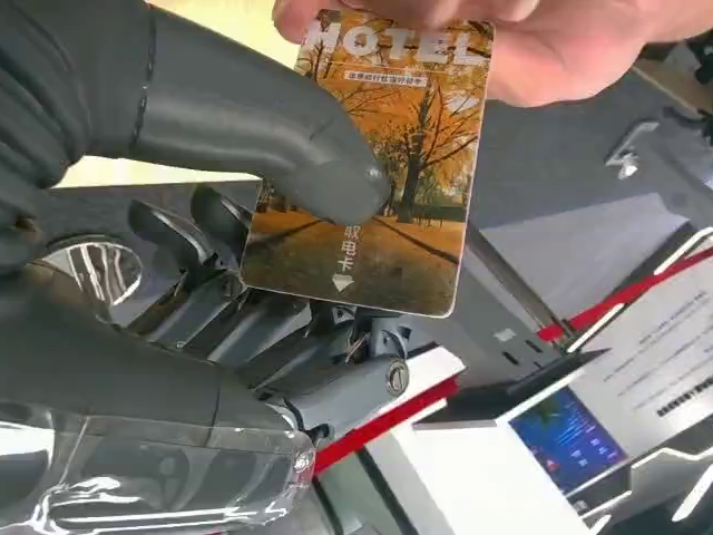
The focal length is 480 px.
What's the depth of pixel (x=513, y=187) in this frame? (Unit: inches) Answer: 103.8 inches
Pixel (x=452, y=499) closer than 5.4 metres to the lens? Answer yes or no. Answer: yes
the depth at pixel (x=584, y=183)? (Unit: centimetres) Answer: 313.7 centimetres
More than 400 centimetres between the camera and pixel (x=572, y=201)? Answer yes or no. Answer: no
